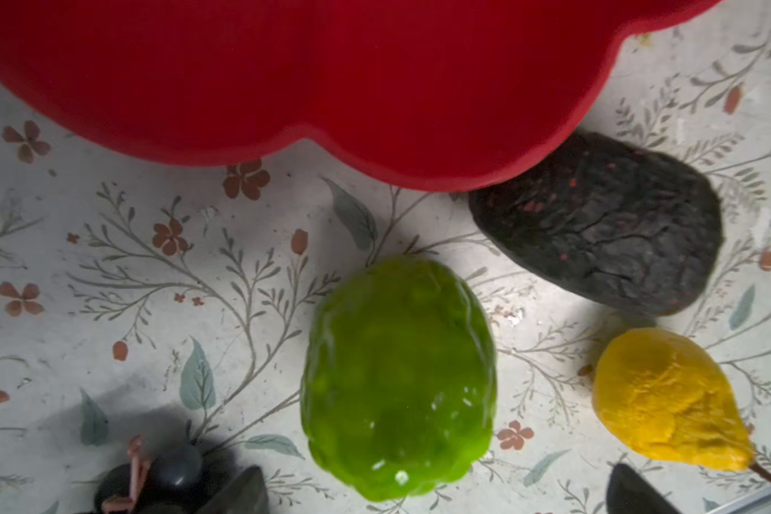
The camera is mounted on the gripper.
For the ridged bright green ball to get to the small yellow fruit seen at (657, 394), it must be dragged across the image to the right.
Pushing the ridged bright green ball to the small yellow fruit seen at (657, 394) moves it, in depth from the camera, farther
